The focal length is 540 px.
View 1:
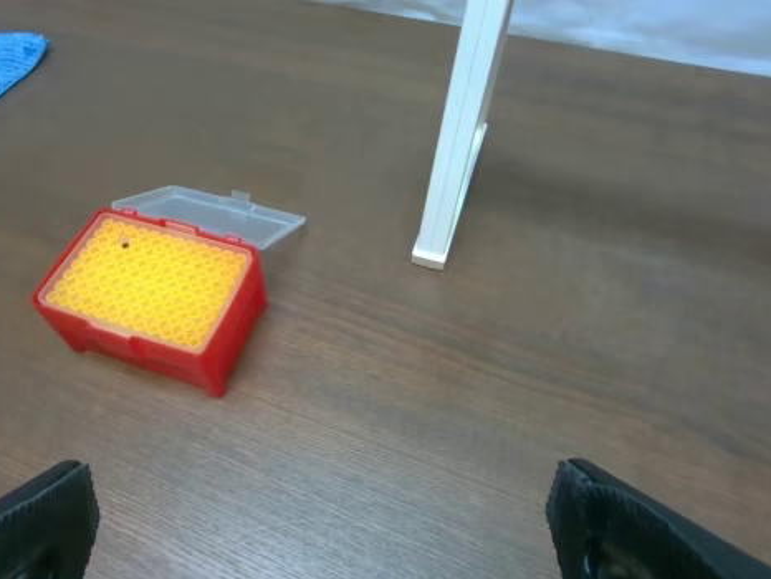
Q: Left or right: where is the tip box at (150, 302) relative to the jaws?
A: left
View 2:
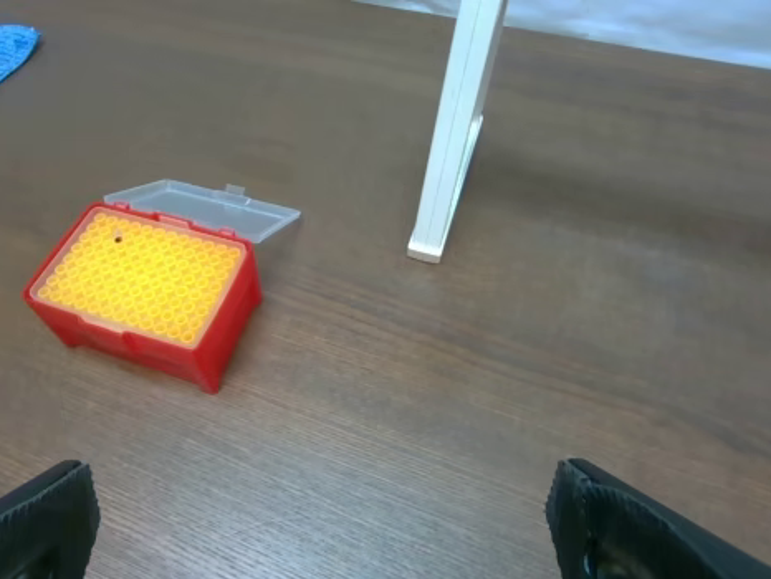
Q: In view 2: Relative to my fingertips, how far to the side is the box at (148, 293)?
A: left by 10.8 centimeters
